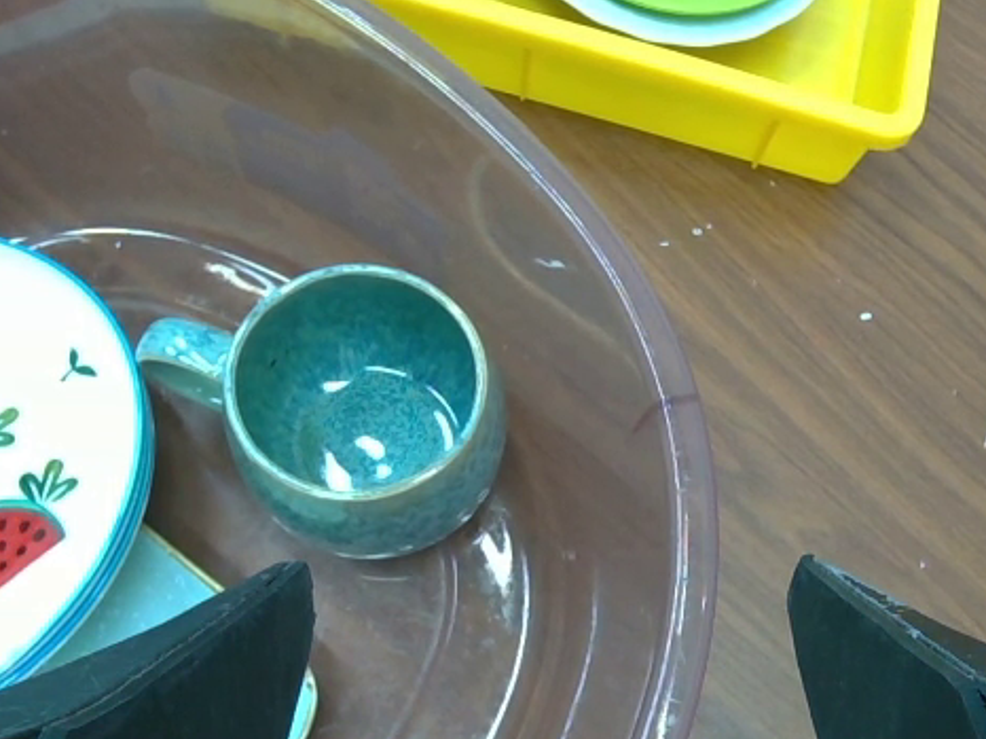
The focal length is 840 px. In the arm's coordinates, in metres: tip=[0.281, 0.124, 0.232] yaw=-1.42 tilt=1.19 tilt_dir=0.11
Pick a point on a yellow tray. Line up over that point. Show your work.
Yellow tray: pixel (800, 100)
Spot straight below the gripper: (504, 675)
Error right in the picture ~ 0.126 m
Error up in the picture ~ 0.249 m
Picture right, in the arm's axes = (cos(yaw), sin(yaw)) = (cos(-1.42), sin(-1.42)) = (0.150, -0.989)
Picture up, in the arm's axes = (-sin(yaw), cos(yaw)) = (0.989, 0.150)
Move = error right * picture right + error up * picture up = 0.126 * (0.150, -0.989) + 0.249 * (0.989, 0.150) = (0.265, -0.087) m
New position = tip + move = (0.281, 0.124) + (0.265, -0.087) = (0.546, 0.037) m
Length of the move = sqrt(0.265**2 + (-0.087)**2) = 0.279 m
Already lined up (within 0.02 m)? 0.279 >= 0.02, so no
